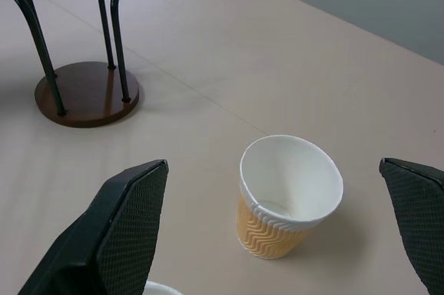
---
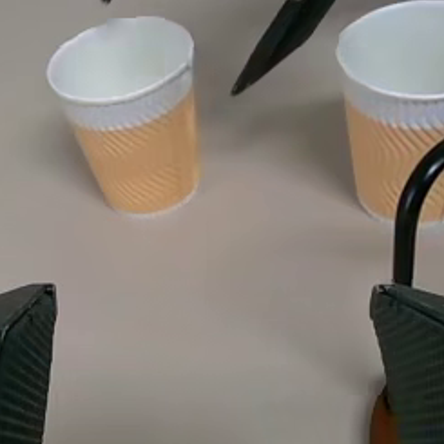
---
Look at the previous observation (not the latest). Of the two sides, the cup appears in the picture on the right.
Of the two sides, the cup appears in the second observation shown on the left.
